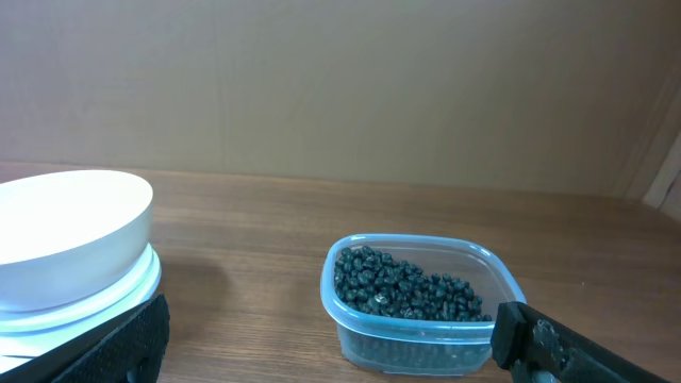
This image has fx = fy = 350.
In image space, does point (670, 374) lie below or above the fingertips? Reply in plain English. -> Point (670, 374) appears below the fingertips in the image.
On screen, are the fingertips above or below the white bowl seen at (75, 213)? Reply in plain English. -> The fingertips appear below the white bowl seen at (75, 213) in the frame.
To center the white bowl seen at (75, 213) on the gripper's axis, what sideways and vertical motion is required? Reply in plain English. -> Move 28.4 cm left and 10.3 cm down.
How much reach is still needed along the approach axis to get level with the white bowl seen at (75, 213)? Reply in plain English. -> 25.0 cm.
